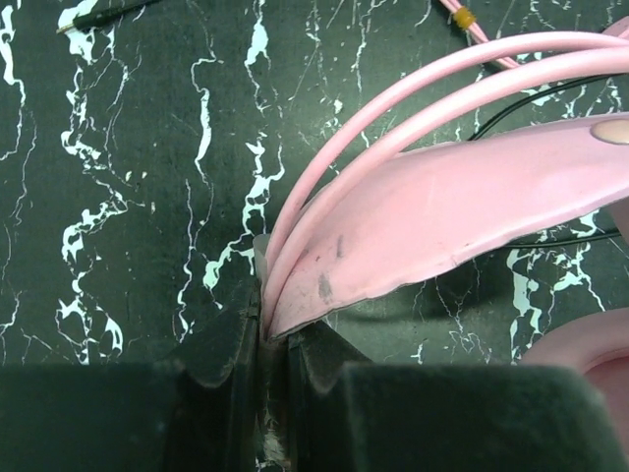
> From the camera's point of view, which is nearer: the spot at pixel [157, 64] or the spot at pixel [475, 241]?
The spot at pixel [475, 241].
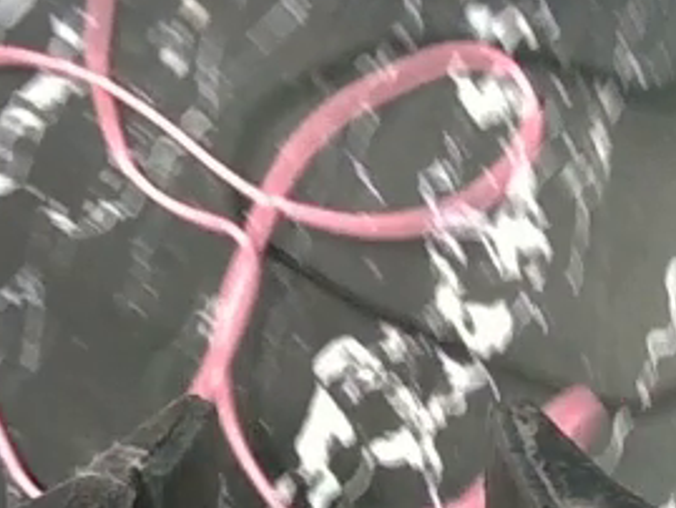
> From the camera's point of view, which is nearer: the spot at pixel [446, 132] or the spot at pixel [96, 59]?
The spot at pixel [446, 132].
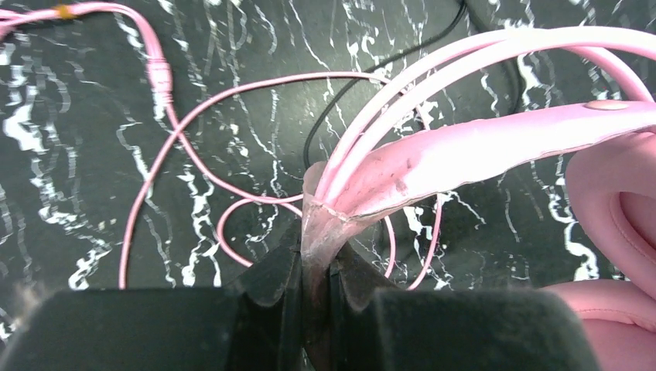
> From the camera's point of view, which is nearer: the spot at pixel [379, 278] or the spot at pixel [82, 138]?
The spot at pixel [379, 278].
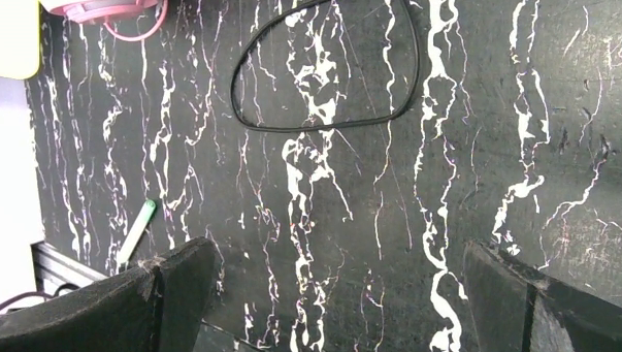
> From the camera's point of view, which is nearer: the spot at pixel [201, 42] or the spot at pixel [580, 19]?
The spot at pixel [580, 19].
